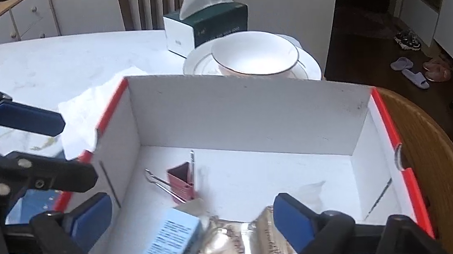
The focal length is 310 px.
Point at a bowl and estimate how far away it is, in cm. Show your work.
Pixel: (242, 53)
Edges: (211, 53), (298, 53)
Span in the image = 298 − 211 = 87 px
Actual span ≈ 11.7 cm
Distance = focal length × actual span / span in the image = 310 × 11.7 / 87 = 41.7 cm
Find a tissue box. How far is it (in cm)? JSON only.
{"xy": [222, 19], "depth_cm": 54.3}
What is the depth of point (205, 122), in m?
0.360
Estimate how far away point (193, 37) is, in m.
0.517
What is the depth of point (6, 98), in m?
0.189
